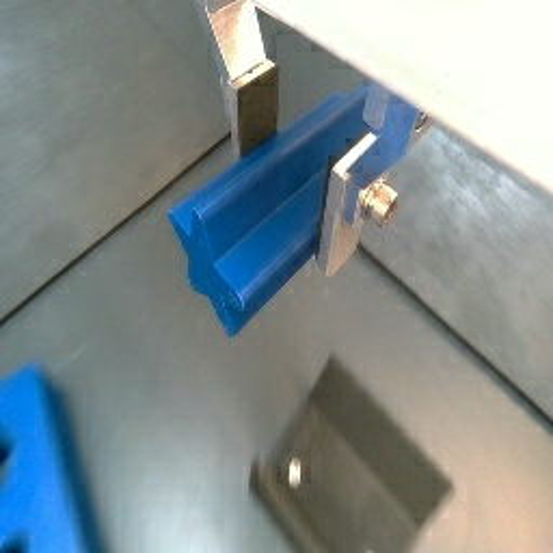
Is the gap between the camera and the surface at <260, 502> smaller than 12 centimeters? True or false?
false

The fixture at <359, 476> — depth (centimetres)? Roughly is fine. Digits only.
28

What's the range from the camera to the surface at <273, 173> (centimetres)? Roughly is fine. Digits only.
13

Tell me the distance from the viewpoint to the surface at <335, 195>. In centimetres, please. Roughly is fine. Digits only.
11

